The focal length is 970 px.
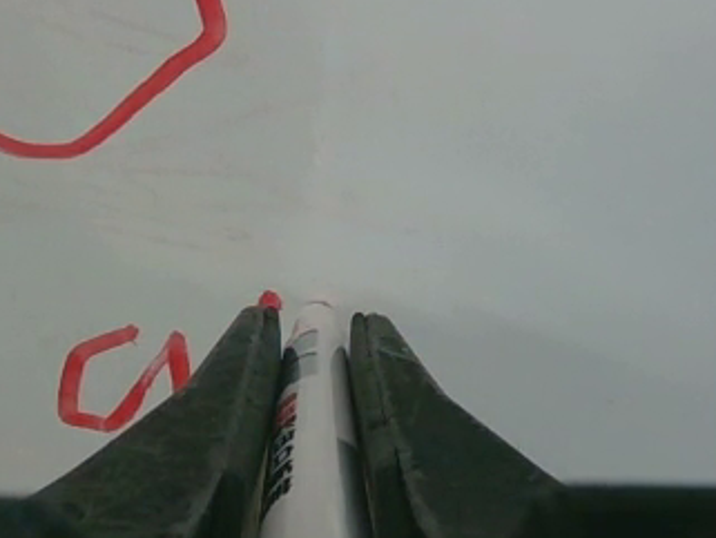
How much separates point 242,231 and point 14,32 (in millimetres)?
51

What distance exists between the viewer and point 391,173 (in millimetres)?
168

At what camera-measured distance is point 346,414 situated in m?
0.121

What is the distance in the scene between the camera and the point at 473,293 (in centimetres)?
17.8

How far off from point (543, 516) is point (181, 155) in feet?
0.448

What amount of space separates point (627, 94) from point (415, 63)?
0.036 meters

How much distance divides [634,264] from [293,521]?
10.2 cm

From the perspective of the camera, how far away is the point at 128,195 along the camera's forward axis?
16.9 cm

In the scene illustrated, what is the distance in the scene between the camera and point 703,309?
0.180 m

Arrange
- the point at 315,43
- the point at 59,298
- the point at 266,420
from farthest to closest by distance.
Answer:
1. the point at 59,298
2. the point at 315,43
3. the point at 266,420

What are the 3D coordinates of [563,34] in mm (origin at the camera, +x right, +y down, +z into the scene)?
(33, -38, 157)

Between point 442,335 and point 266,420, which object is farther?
point 442,335

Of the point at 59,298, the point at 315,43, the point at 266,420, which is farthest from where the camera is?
the point at 59,298

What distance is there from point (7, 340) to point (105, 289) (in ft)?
0.074

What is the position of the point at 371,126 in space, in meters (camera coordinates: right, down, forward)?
(0.002, -0.024, 0.164)

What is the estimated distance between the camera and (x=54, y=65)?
6.23 inches

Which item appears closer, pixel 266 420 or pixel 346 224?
pixel 266 420

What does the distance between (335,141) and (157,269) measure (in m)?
0.041

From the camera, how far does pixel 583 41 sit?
157 millimetres

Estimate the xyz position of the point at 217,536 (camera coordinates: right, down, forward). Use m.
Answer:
(-0.010, 0.019, 0.071)

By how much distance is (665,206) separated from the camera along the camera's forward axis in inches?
6.72

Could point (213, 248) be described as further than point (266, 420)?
Yes

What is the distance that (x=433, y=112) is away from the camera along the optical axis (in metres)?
0.163
